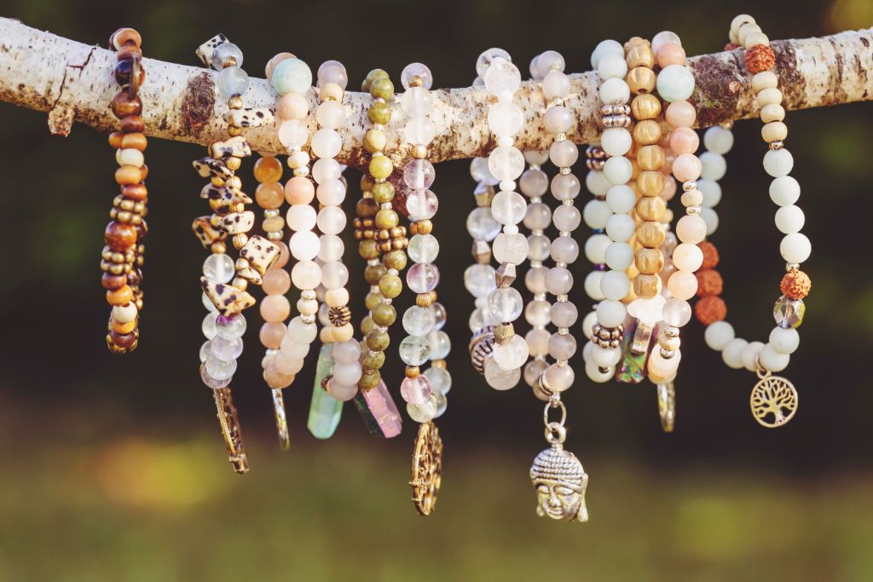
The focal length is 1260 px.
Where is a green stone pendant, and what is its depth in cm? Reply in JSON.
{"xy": [323, 400], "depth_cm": 33.8}
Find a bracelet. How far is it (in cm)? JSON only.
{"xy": [213, 238], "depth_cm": 29.8}
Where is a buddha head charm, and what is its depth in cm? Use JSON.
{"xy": [558, 475], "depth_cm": 32.9}
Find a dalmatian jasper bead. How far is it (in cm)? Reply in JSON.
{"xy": [226, 296], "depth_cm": 29.8}
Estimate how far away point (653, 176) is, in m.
0.319
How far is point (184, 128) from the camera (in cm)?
30.0
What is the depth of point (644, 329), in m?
0.333
